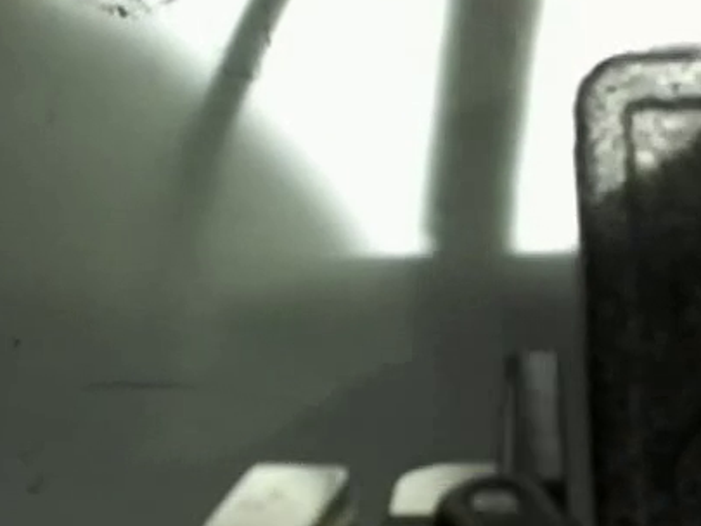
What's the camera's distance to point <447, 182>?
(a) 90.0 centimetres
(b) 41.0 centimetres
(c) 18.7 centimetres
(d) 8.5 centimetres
(c) 18.7 centimetres

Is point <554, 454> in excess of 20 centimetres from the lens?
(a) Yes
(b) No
(b) No

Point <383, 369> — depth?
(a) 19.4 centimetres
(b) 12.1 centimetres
(a) 19.4 centimetres

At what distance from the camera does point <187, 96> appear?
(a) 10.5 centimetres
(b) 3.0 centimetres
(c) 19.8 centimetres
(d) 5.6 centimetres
(c) 19.8 centimetres

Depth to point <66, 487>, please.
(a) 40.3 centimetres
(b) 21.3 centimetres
(b) 21.3 centimetres

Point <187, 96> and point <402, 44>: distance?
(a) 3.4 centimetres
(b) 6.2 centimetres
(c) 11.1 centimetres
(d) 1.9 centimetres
(a) 3.4 centimetres

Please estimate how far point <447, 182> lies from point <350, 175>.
1.5 centimetres.

